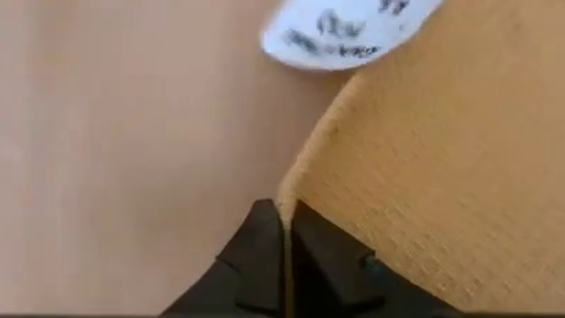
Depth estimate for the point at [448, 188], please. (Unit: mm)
140
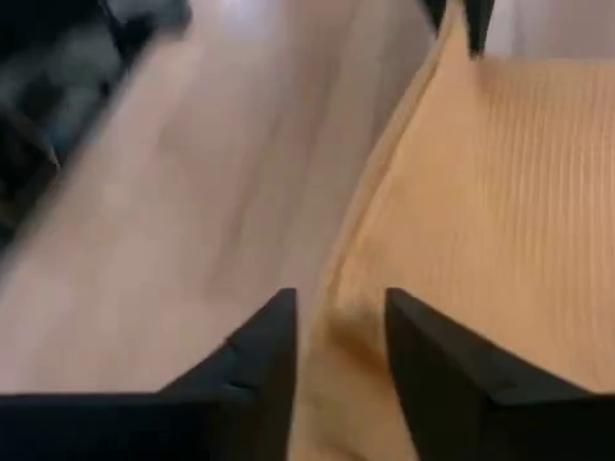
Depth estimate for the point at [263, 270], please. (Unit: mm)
170
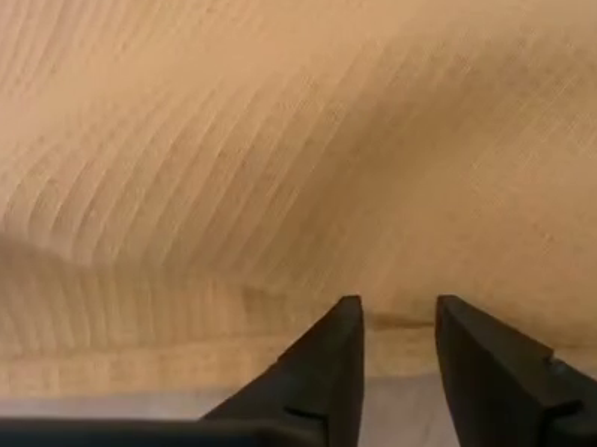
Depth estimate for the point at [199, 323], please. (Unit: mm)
131
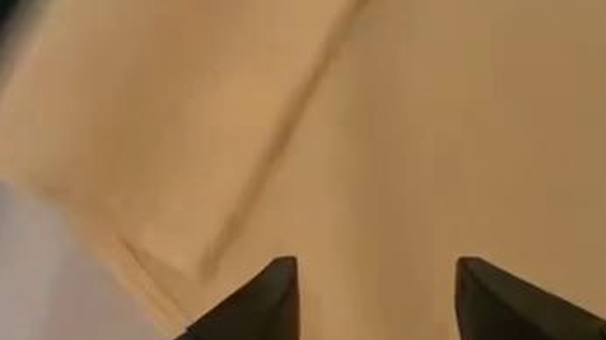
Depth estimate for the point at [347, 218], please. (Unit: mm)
197
